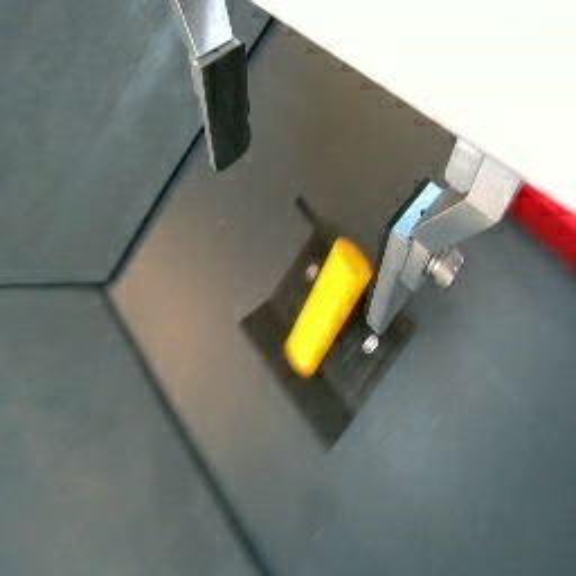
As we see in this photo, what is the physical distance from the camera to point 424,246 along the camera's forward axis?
0.332 ft

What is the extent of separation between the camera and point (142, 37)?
1.207ft

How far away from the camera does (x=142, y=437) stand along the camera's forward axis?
0.37m

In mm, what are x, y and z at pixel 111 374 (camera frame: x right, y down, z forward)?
(-191, 73, 392)

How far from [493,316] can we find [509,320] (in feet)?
0.04

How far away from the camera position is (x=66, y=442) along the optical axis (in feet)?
1.14

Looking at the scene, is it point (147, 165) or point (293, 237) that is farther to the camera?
point (147, 165)

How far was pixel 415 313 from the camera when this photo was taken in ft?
1.04

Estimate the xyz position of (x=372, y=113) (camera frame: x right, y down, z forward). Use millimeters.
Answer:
(90, -130, 348)

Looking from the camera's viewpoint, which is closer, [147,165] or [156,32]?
[156,32]

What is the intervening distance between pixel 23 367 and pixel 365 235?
0.37 meters

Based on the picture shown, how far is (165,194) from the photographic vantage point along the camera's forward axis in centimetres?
42.4

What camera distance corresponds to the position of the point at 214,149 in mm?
157

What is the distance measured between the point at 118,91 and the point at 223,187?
5.36 inches

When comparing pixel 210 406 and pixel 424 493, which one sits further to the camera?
pixel 210 406

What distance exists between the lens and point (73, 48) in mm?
358

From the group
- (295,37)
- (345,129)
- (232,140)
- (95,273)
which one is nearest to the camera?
(232,140)

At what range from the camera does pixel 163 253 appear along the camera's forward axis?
417mm

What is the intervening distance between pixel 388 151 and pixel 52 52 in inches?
13.67

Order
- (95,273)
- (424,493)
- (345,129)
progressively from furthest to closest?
(95,273), (345,129), (424,493)

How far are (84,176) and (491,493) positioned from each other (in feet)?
1.53

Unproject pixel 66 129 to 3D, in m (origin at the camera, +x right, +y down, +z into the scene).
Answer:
(-0.234, -0.129, 0.378)

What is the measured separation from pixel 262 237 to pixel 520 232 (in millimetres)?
238
